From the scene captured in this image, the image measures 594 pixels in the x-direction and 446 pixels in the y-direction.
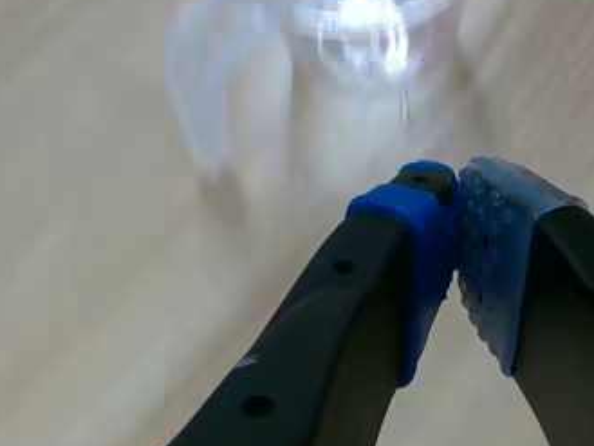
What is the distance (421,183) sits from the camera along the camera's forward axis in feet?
0.346

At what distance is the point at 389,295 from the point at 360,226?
0.42 inches

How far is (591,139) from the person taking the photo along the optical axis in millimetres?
286

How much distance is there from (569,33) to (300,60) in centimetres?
12.3

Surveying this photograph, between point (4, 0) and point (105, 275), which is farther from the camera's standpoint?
point (4, 0)

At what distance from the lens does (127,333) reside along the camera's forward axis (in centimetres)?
29.3

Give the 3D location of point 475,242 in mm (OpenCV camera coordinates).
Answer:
(27, 3, 107)

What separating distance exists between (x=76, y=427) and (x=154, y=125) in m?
0.126

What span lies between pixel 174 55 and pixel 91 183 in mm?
94

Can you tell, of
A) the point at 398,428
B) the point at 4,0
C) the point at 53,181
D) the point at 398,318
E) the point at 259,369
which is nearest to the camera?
the point at 259,369

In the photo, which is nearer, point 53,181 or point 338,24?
point 338,24

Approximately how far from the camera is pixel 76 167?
32.1 centimetres

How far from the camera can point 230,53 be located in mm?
246

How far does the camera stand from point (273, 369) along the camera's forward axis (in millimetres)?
69

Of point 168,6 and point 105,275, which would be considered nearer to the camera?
point 105,275

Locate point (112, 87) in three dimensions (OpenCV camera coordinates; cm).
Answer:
(-8.2, -6.2, 33.1)

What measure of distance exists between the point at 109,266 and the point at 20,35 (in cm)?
12.8

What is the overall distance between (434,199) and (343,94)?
0.217 m

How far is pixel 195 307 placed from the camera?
0.957 feet

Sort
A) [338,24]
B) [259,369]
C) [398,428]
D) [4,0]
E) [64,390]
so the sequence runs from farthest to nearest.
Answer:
1. [4,0]
2. [64,390]
3. [398,428]
4. [338,24]
5. [259,369]

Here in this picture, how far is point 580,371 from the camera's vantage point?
0.263 feet

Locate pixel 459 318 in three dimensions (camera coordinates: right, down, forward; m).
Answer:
(0.063, 0.037, 0.272)

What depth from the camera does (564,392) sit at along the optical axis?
0.085m
